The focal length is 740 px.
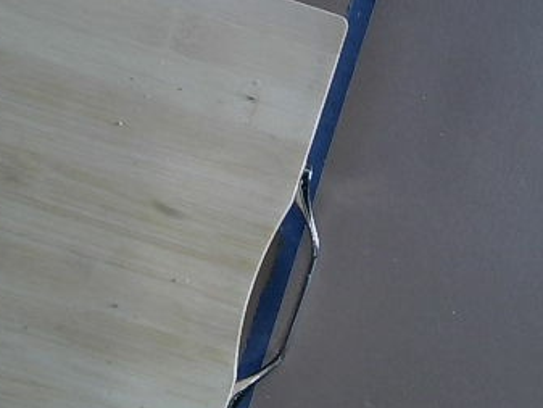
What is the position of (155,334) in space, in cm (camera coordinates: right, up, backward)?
(-5.1, -5.8, -33.1)

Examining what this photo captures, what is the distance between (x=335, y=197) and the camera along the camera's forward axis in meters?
0.335

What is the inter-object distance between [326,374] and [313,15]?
0.161m

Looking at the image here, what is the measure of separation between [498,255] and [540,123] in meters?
0.062

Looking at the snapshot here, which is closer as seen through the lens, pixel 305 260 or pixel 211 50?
pixel 211 50

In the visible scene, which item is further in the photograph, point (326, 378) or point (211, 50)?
point (326, 378)

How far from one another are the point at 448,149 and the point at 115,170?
0.147m

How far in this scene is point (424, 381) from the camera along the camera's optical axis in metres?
0.349

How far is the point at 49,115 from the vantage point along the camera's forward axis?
31.5cm

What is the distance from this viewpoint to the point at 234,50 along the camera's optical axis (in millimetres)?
316

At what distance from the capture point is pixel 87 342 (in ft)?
1.081

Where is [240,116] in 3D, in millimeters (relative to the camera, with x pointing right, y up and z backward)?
(-13, 38, -320)

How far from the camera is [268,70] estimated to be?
31.8 cm

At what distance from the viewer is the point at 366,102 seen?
33.0cm

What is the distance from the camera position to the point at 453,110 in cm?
33.2

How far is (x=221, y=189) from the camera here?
32.4 centimetres

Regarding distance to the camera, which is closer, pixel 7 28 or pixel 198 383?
pixel 7 28

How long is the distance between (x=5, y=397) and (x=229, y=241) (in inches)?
4.80

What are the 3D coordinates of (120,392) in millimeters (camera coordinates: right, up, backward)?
(-67, -84, -333)

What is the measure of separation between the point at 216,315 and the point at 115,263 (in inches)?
1.97

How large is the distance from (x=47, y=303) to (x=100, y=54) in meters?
0.112
